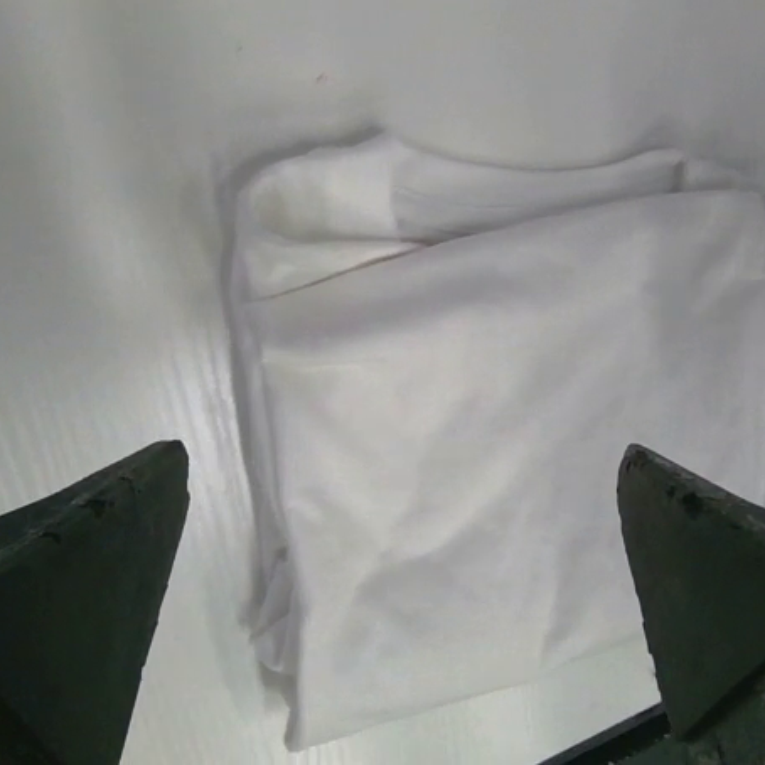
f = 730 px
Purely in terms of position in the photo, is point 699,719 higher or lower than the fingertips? lower
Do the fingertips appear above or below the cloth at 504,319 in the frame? below
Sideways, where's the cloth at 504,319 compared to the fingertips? right: 4.4 cm
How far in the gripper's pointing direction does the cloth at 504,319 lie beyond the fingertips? 13.3 cm
